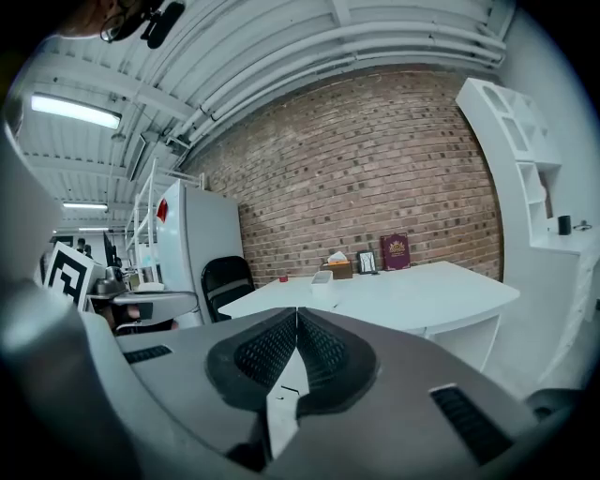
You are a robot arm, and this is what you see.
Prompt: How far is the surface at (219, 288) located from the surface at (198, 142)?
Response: 229.7 centimeters

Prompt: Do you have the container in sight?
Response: yep

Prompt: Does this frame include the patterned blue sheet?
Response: nope

